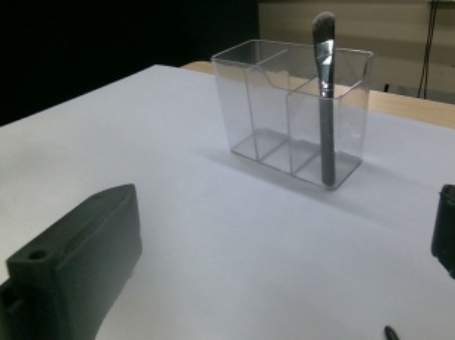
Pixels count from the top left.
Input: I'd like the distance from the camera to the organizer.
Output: about 24.9 cm
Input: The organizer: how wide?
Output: about 13.2 cm
